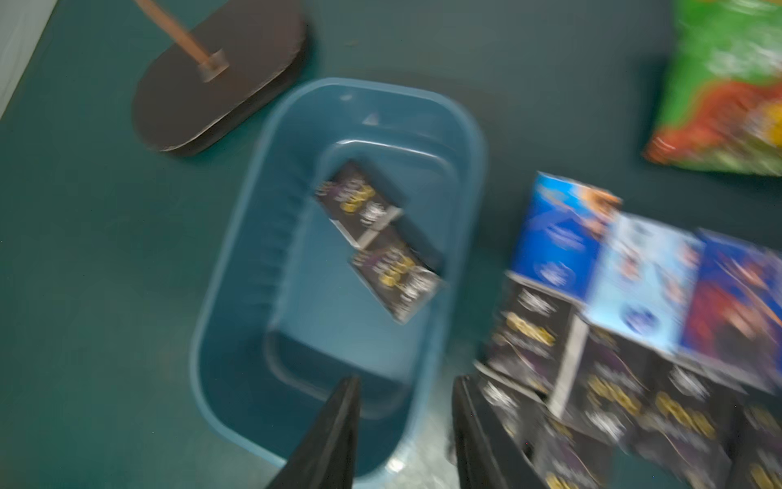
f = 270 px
Q1. my fingertips and the black pack at (525, 349), less than 0.09m apart?
[A] No
[B] Yes
A1. A

Q2. Lining up with the snack bag at (718, 131) — what's the left/right and up/down move for the gripper?
[A] 0.225m to the left and 0.067m up
[B] 0.225m to the left and 0.067m down
[C] 0.225m to the right and 0.067m down
[D] 0.225m to the right and 0.067m up
A2. D

Q3. Work out how far the snack bag at (718, 131) is from the camera's viewpoint.
[A] 0.191m
[B] 0.102m
[C] 0.055m
A3. A

